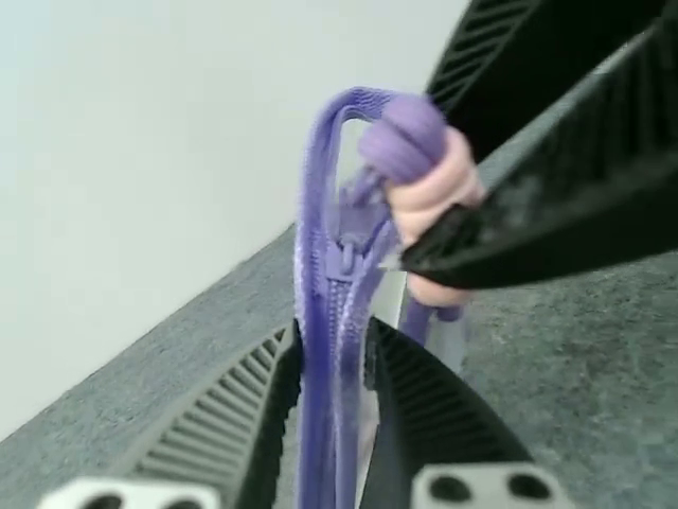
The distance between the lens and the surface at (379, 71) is 61.7 cm.
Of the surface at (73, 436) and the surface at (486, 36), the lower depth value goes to the surface at (486, 36).
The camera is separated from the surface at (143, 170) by 46.9 cm.
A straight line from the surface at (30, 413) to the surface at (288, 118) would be 39.7 cm long.
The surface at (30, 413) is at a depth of 44.8 cm.
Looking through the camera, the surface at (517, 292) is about 37.7 cm away.
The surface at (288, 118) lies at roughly 55.2 cm from the camera.
